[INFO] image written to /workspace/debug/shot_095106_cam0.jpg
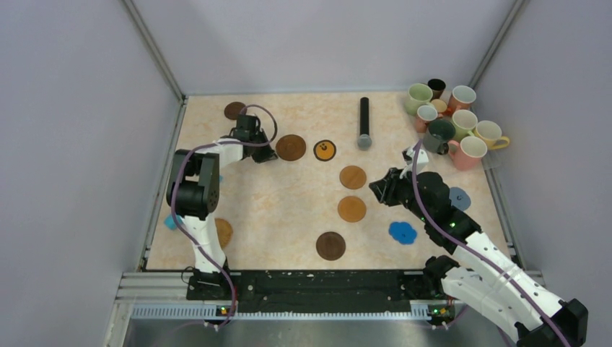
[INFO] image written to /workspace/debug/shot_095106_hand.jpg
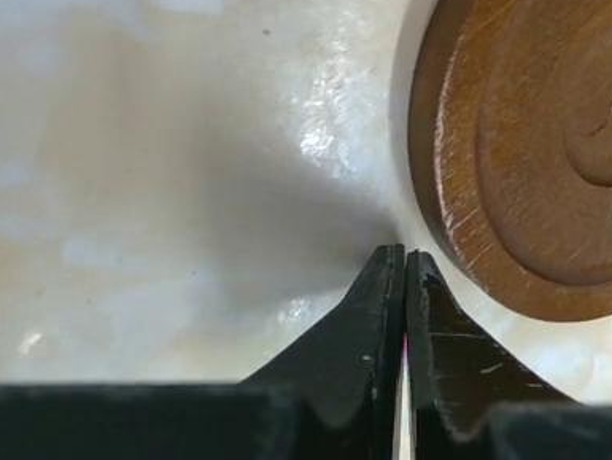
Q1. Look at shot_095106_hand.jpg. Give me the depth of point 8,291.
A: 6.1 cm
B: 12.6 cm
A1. B: 12.6 cm

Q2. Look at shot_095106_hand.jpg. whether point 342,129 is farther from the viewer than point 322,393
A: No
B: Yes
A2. B: Yes

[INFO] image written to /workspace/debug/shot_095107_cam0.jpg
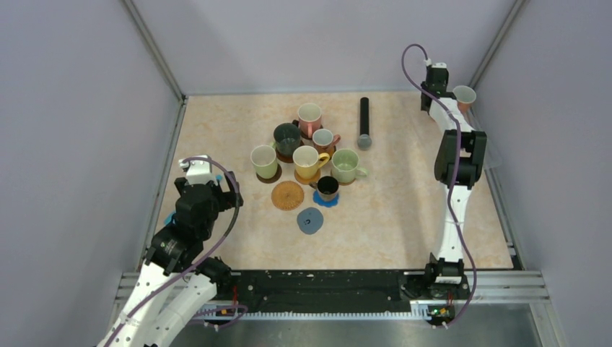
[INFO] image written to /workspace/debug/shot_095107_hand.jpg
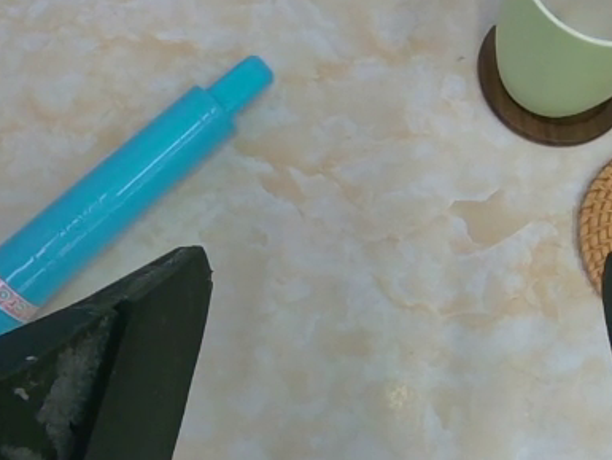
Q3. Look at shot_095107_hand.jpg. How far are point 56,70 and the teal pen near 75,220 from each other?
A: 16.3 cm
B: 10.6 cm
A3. B: 10.6 cm

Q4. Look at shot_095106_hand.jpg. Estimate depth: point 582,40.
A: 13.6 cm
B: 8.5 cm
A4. A: 13.6 cm

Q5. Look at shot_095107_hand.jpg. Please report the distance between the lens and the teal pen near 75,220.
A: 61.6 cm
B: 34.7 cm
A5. B: 34.7 cm

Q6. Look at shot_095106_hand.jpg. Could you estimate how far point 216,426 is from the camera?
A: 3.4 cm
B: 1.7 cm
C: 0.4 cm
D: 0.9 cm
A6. A: 3.4 cm

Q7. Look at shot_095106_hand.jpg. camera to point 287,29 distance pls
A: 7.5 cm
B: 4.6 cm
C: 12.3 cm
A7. C: 12.3 cm

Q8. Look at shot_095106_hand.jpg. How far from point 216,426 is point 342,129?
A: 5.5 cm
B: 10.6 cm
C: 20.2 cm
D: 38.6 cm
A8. B: 10.6 cm

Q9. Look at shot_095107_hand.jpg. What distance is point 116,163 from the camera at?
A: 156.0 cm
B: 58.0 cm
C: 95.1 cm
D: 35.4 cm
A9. D: 35.4 cm

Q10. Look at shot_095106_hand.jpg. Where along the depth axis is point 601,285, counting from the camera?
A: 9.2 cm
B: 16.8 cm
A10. B: 16.8 cm

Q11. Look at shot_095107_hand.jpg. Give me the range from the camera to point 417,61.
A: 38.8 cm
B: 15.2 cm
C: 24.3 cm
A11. A: 38.8 cm

